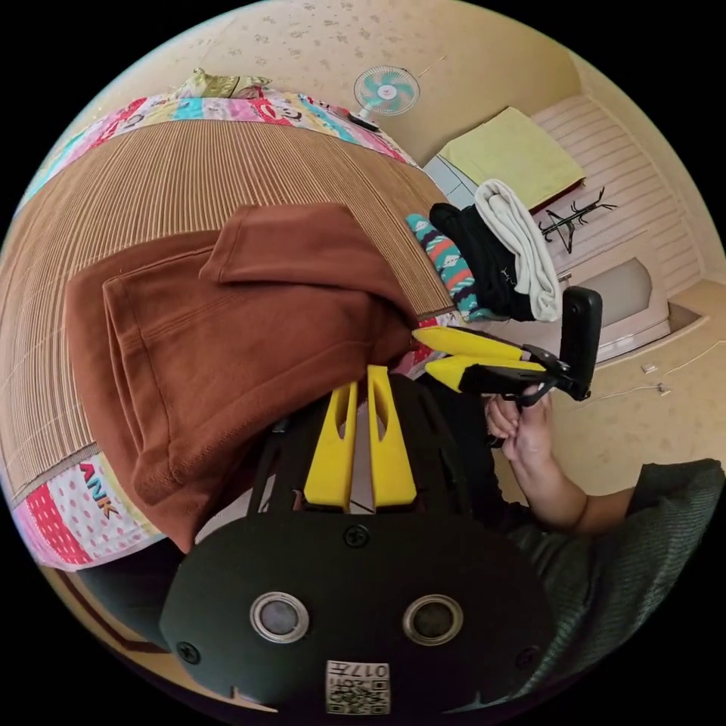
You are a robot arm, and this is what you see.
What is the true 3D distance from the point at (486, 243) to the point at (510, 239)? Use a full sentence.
Taking depth into account, the point at (486, 243) and the point at (510, 239) are 0.068 metres apart.
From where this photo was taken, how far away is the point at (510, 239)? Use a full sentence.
The picture puts the point at (510, 239) at a depth of 0.403 metres.
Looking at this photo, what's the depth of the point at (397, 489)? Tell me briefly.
The point at (397, 489) is at a depth of 0.064 metres.
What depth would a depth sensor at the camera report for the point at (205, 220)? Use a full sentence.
Seen from the camera, the point at (205, 220) lies at a depth of 0.235 metres.
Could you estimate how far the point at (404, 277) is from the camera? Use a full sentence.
From the look of it, the point at (404, 277) is 0.461 metres from the camera.
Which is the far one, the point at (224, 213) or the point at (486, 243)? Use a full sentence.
In this photo, of the point at (224, 213) and the point at (486, 243), the more distant one is the point at (486, 243).
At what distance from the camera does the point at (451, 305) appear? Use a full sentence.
Relative to the camera, the point at (451, 305) sits at a depth of 0.561 metres.
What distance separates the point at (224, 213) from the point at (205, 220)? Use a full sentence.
As the crow flies, the point at (224, 213) to the point at (205, 220) is 0.039 metres.
